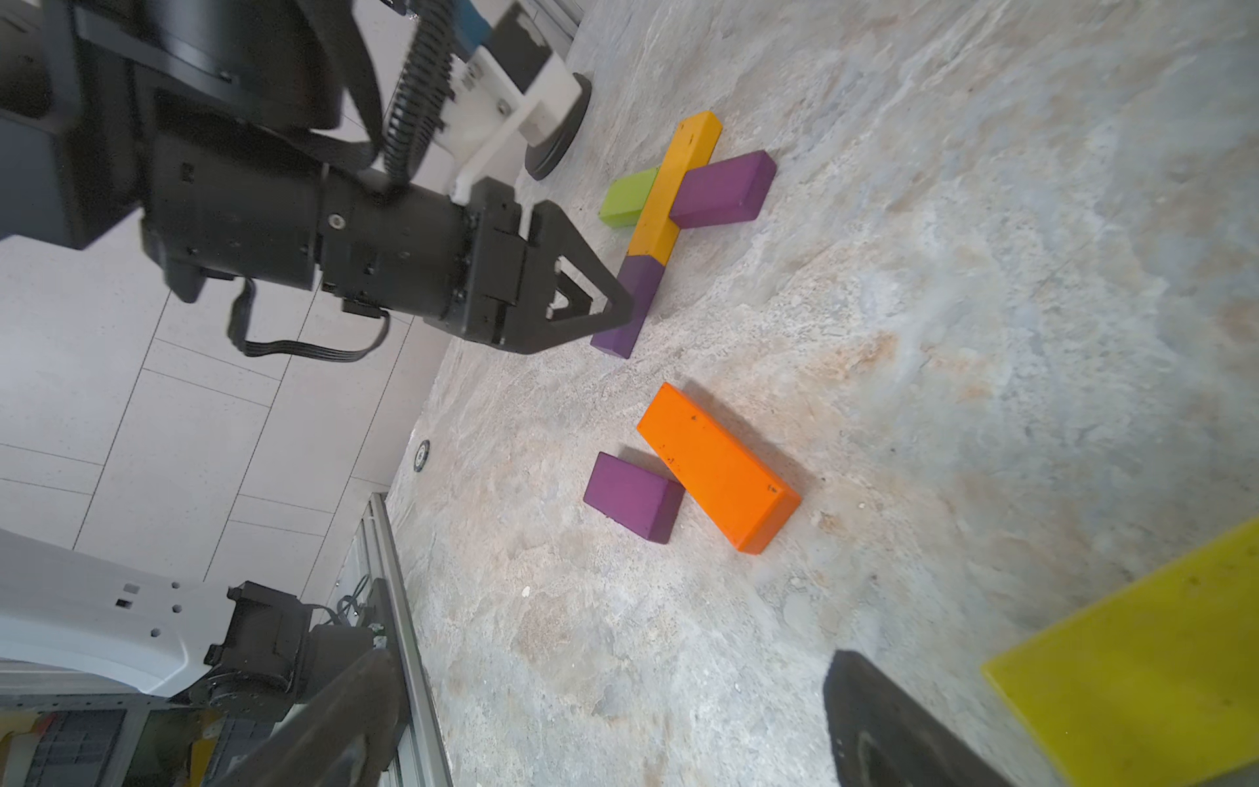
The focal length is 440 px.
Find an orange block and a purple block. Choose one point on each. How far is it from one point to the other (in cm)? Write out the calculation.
Orange block: at (741, 493), depth ≈ 17.8 cm
Purple block: at (636, 496), depth ≈ 22.6 cm
Offset across the image ≈ 4.1 cm
Depth offset = 22.6 − 17.8 = 4.8 cm
Distance = √(offset across the image² + depth offset²) = √(4.1² + 4.8²) = 6.3 cm
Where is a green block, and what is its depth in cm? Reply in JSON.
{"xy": [627, 192], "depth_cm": 33.1}
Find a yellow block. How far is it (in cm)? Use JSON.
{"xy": [688, 154], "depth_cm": 28.1}
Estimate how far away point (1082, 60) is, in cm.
14.6
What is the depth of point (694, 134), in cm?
28.3
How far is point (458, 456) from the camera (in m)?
0.482
